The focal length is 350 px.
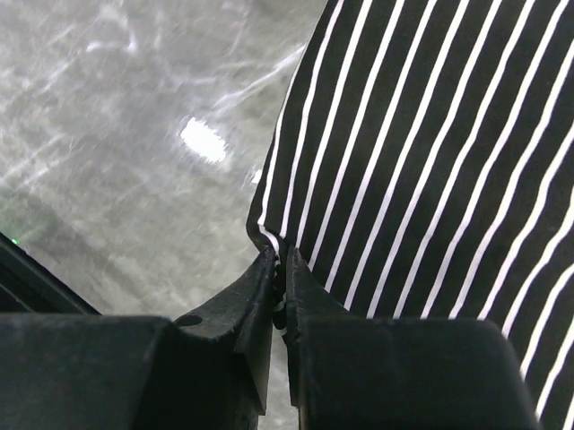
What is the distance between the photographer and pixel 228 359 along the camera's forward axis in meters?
0.064

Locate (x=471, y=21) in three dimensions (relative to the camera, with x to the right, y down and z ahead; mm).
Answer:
(64, -69, 126)

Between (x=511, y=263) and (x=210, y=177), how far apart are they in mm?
129

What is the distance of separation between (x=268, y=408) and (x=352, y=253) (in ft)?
0.296

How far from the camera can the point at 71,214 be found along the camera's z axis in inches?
6.75

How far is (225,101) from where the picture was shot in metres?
0.149

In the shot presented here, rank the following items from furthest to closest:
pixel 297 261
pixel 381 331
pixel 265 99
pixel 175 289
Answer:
pixel 175 289, pixel 265 99, pixel 297 261, pixel 381 331

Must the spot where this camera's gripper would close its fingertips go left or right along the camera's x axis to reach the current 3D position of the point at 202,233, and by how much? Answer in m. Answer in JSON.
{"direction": "left", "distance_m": 0.037}

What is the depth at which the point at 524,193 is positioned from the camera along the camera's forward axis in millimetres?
133

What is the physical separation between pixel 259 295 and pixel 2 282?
158mm

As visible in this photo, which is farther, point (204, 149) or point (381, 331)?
point (204, 149)

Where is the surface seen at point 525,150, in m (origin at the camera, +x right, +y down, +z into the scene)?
(0.086, -0.024, 0.130)

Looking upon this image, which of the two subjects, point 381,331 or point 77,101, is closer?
point 381,331

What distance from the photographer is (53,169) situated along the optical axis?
0.554 feet

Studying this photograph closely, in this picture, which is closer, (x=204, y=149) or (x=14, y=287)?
(x=204, y=149)

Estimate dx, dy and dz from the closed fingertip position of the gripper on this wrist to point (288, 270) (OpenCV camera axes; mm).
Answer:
(3, 1, -28)

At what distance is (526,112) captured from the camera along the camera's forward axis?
5.05 inches

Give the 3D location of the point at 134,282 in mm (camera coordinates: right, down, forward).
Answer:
(-79, 34, 172)

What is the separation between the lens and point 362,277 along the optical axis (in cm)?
15.0

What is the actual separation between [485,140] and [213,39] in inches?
4.55

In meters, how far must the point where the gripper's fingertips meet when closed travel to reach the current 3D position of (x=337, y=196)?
0.035

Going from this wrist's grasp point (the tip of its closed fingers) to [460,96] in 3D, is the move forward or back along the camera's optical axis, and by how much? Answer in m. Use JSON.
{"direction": "back", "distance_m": 0.018}

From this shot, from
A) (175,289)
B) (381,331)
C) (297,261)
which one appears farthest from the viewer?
(175,289)

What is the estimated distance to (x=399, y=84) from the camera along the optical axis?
0.135m

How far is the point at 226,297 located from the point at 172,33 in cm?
11.8

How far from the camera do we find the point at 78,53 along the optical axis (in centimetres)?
15.6

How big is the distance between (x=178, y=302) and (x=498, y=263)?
0.143m
